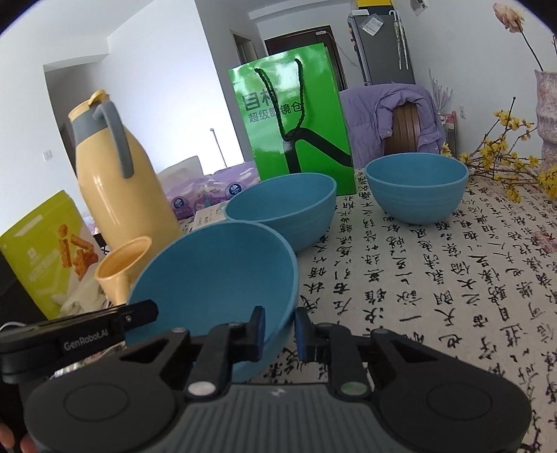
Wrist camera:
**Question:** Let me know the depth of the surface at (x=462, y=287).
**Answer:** ~211 mm

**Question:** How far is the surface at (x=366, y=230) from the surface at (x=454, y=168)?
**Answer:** ~169 mm

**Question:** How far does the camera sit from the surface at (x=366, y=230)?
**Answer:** ~341 mm

